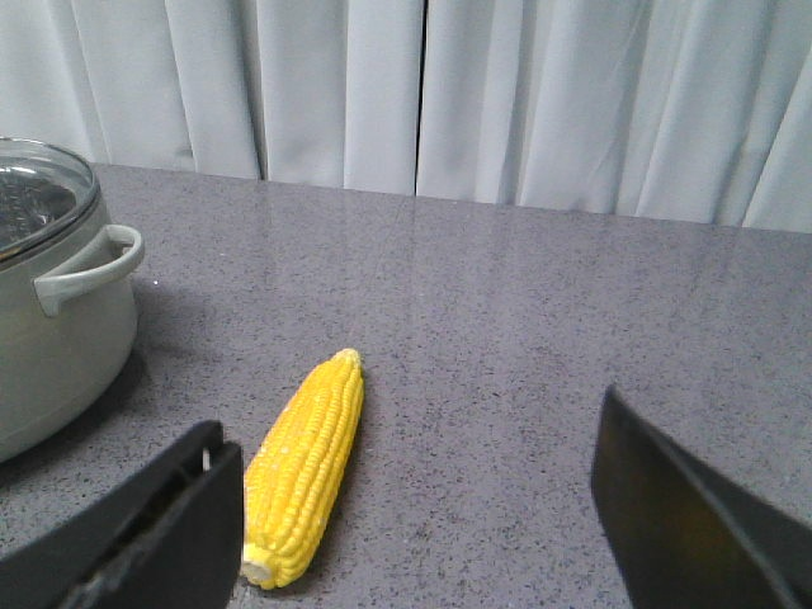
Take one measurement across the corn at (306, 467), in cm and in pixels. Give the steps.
Physical size ≈ 4.9 cm
Opposite edges: (257, 451), (340, 479)
Size in pixels = sqrt((340 - 257)^2 + (479 - 451)^2) = 88 px
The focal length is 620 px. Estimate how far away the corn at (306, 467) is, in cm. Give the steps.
Distance = focal length * physical size / size in pixels = 620 * 4.9 / 88 = 34.5 cm
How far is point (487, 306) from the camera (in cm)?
56.8
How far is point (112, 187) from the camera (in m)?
0.755
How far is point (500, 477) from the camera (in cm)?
39.6
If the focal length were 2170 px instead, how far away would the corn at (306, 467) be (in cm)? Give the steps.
Distance = focal length * physical size / size in pixels = 2170 * 4.9 / 88 = 120.8 cm
